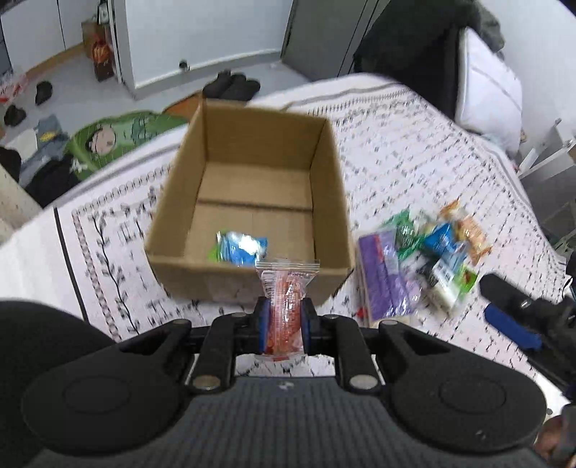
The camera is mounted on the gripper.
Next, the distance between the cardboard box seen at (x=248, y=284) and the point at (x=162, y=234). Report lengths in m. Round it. 0.08 metres
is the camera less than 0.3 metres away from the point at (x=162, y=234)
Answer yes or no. Yes.
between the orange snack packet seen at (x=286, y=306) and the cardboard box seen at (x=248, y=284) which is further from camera I think the cardboard box.
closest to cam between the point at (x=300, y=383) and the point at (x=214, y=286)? The point at (x=300, y=383), by the look of it.
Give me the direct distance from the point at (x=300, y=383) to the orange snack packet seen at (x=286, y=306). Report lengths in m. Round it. Roughly 0.07 metres in a straight line.
